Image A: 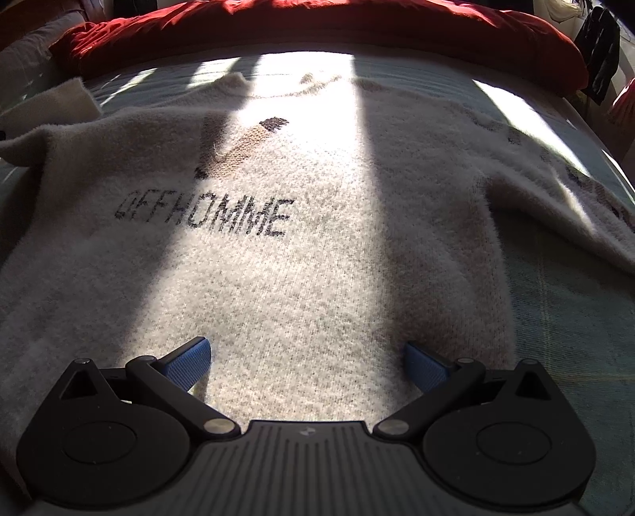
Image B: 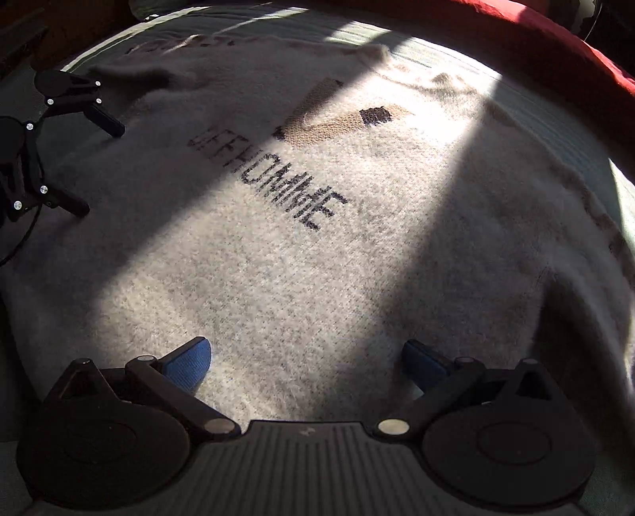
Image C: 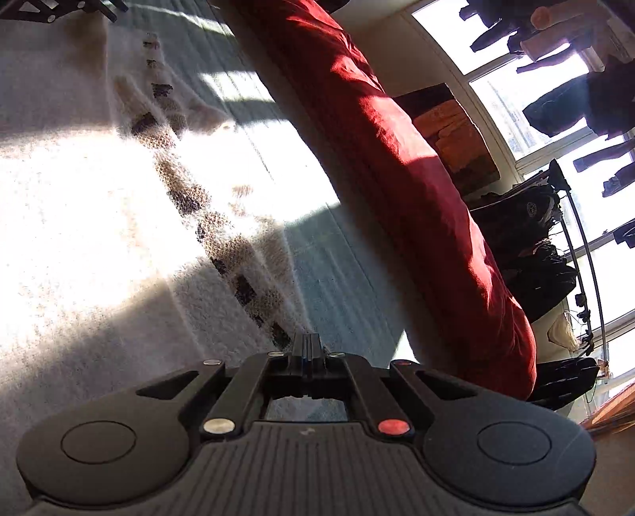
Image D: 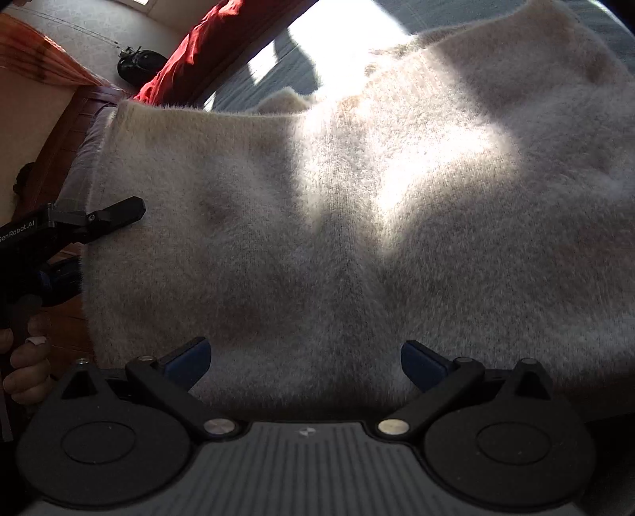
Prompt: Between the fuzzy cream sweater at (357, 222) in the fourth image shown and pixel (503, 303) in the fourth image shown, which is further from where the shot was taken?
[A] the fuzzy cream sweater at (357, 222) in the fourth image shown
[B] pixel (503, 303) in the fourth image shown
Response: A

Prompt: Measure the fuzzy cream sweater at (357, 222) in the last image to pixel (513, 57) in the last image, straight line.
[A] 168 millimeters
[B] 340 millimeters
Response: A

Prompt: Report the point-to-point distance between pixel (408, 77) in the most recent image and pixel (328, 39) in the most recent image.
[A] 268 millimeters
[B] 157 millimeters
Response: A

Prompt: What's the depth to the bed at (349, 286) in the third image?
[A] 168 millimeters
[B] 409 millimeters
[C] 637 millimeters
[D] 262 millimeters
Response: B

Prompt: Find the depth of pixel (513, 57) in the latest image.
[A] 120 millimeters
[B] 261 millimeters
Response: A

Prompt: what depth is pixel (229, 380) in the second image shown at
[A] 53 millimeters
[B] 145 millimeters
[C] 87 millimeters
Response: B

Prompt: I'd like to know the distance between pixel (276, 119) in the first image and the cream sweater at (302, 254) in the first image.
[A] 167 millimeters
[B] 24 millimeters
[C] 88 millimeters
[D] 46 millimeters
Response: A

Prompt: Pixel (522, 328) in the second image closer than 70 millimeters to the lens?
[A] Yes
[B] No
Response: B

